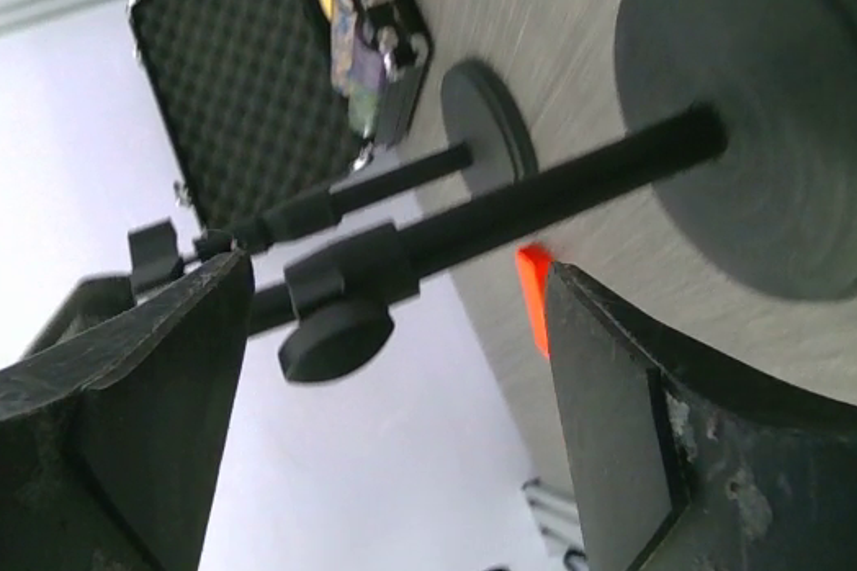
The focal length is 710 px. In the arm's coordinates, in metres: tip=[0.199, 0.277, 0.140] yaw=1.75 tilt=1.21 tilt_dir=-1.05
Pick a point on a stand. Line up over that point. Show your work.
Stand: pixel (782, 82)
Spot straight below the gripper: (844, 103)
Offset right in the picture ≈ -0.014 m
Offset up in the picture ≈ -0.011 m (measured parallel to the ground, though from here the point appears above the landing spot)
Picture right, in the arm's axes = (cos(yaw), sin(yaw)) = (cos(1.75), sin(1.75)) = (-0.178, 0.984)
Picture up, in the arm's axes = (-sin(yaw), cos(yaw)) = (-0.984, -0.178)
Move = offset right × picture right + offset up × picture up = -0.014 × (-0.178, 0.984) + (-0.011) × (-0.984, -0.178) = (0.013, -0.012) m
Goal = tip + move = (0.199, 0.277) + (0.013, -0.012) = (0.212, 0.265) m
Distance to move = √(0.013² + (-0.012)²) = 0.018 m
Lined up already (within 0.02 m)? 0.018 < 0.02, so yes
